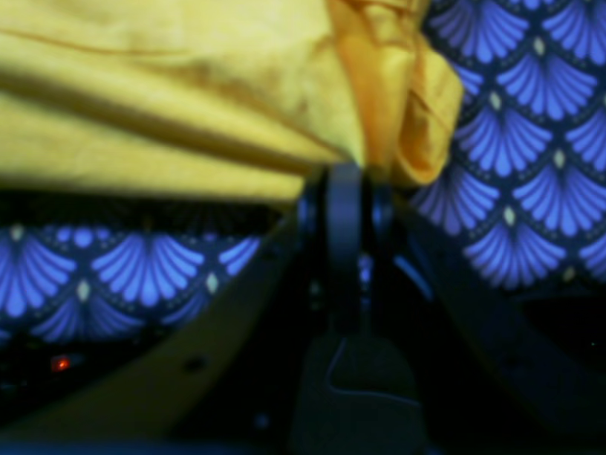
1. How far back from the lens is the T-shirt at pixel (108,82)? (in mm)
Approx. 111 mm
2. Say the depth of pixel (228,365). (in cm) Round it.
Approx. 6 cm
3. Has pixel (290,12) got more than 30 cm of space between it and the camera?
No
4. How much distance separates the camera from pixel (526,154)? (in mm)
Approx. 128 mm
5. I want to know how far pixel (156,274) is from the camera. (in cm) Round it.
Approx. 13 cm
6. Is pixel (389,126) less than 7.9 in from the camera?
Yes
